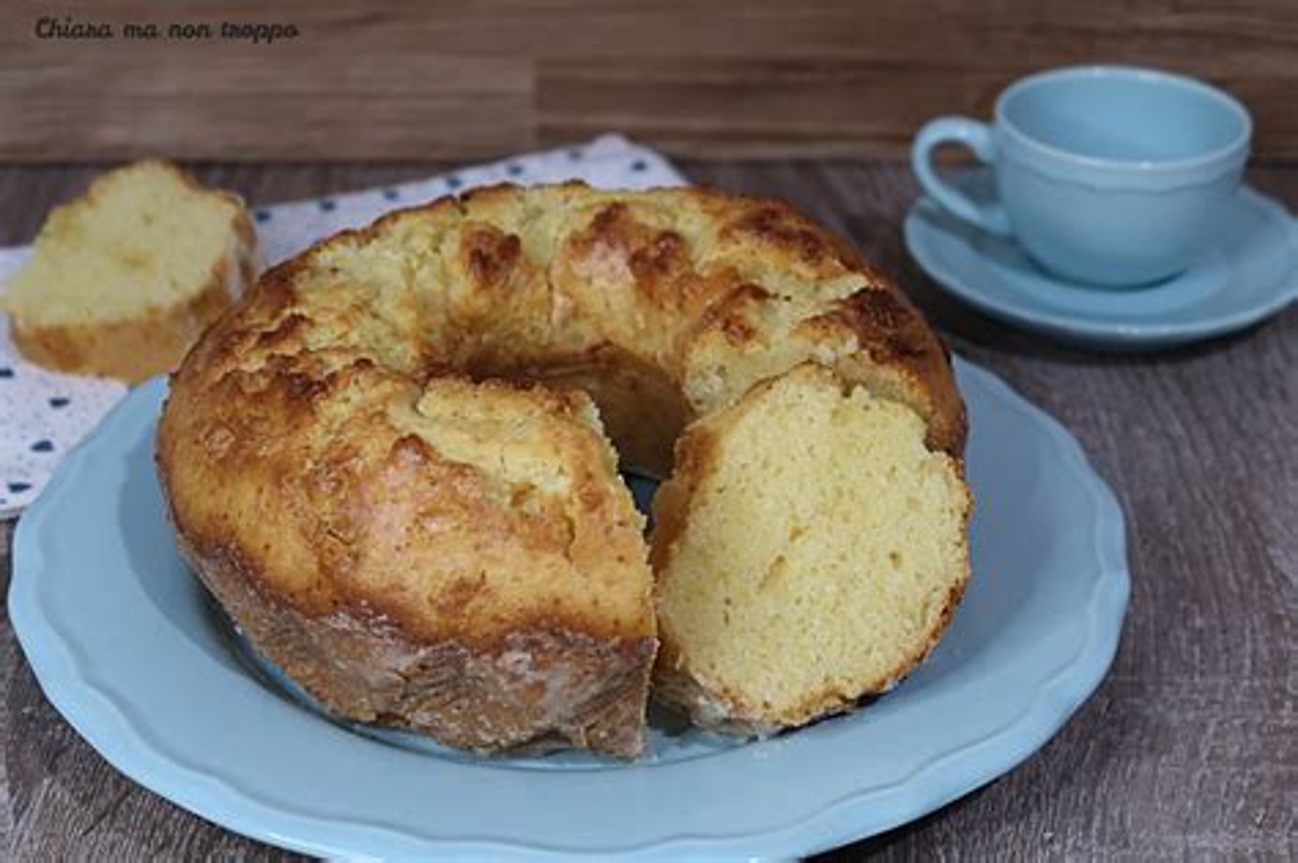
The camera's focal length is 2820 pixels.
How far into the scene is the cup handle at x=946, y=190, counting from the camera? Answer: roughly 107.2 centimeters
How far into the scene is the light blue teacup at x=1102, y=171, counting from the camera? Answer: roughly 100.9 centimeters
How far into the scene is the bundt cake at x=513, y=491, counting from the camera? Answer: roughly 77.0 centimeters
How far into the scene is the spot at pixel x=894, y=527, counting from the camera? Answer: roughly 80.1 centimeters
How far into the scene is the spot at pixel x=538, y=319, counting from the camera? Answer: roughly 87.7 centimeters
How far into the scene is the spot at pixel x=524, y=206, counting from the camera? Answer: roughly 90.1 centimeters
